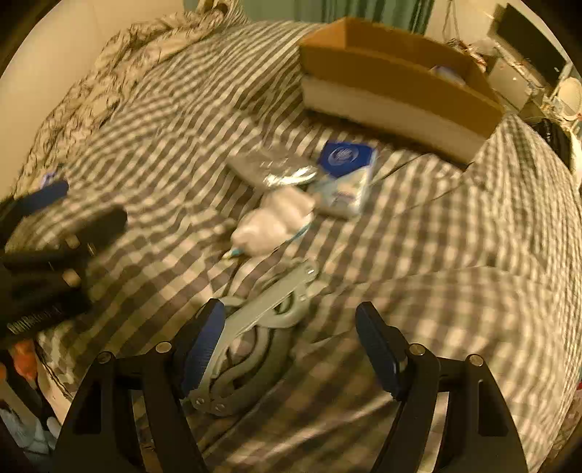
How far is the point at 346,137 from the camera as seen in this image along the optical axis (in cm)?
22.2

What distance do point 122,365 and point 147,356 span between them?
14 millimetres

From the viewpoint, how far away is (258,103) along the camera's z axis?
0.237 metres

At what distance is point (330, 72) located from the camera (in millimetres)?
170

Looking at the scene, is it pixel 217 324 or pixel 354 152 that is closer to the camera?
pixel 217 324

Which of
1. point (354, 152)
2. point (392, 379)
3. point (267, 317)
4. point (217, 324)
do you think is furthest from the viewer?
point (354, 152)

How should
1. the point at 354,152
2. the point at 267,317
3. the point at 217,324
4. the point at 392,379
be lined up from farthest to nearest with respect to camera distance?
the point at 354,152
the point at 267,317
the point at 217,324
the point at 392,379

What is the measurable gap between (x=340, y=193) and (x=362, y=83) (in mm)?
118

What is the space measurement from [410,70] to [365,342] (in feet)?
0.725

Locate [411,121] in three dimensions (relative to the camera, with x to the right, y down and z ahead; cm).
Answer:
(13.0, -12.8, 18.4)

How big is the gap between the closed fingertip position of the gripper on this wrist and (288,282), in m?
0.019

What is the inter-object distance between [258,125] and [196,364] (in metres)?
0.230

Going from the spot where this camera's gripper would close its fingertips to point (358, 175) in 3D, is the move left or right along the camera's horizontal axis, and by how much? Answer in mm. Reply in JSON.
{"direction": "right", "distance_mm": 60}

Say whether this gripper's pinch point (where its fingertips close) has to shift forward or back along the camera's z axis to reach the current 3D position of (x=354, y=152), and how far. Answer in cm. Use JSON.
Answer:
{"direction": "forward", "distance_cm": 6.3}

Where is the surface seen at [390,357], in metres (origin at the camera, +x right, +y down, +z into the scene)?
(0.038, 0.042, 0.068)

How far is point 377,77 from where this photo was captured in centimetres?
15.6

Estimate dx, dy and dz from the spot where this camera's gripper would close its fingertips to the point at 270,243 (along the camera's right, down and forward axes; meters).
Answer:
(-0.014, -0.036, 0.033)

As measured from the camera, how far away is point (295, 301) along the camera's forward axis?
0.472ft

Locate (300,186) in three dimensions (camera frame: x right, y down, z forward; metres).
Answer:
(0.010, -0.048, 0.186)

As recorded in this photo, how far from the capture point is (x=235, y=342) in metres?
0.129

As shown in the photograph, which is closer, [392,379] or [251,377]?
[392,379]

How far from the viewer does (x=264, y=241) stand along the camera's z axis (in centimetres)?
16.1

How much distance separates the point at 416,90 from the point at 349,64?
0.225 feet

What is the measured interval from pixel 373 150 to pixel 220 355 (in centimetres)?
21.0

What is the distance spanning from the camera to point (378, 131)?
218 millimetres

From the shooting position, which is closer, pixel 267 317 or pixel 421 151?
pixel 267 317

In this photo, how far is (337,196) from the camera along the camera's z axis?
0.181 meters
